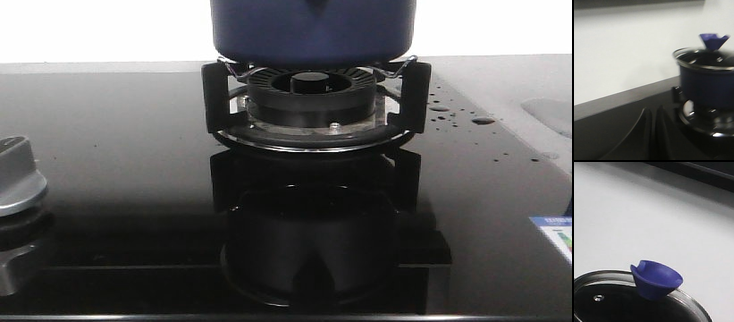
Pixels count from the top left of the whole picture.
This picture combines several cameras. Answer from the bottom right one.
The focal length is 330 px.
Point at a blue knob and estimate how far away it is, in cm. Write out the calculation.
Location: (656, 278)
Edges: (636, 286), (672, 269)
Span in the image = √((672 − 636)² + (286 − 269)²) = 40 px
Physical span ≈ 4.8 cm
Depth = focal length × physical span ÷ span in the image = 330 × 4.8 ÷ 40 = 39.6 cm
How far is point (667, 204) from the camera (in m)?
0.655
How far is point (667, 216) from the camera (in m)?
0.657
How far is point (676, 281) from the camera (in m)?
0.382
